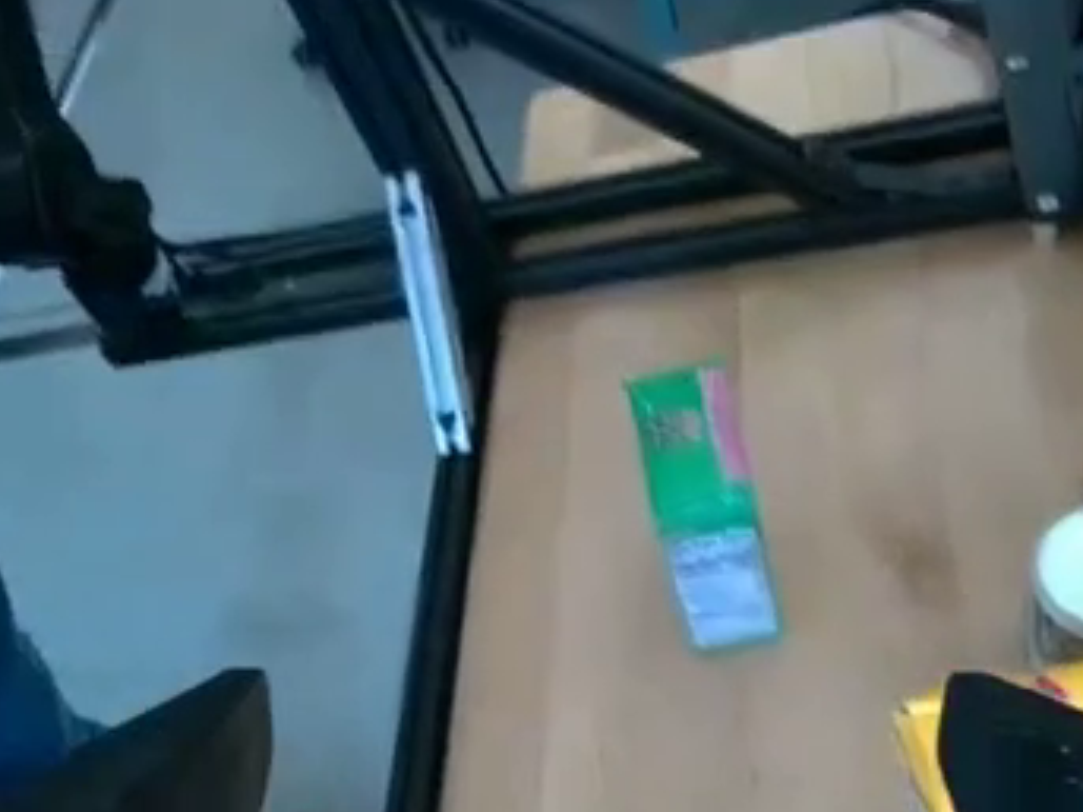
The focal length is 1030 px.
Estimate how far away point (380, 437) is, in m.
1.770
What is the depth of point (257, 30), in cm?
256.5
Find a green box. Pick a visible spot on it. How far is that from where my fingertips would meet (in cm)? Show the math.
Where the fingertips would meet: at (618, 718), depth ≈ 10.9 cm
Green box: at (702, 507), depth ≈ 37.4 cm
Forward = object depth - fingertip depth = 37.4 - 10.9 = 26.5 cm
Right of the fingertips ≈ 5.6 cm
Down from the fingertips ≈ -3.2 cm
Distance = √(forward² + right² + down²) = √(26.5² + 5.6² + (-3.2)²) = 27.3 cm
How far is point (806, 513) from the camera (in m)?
0.495
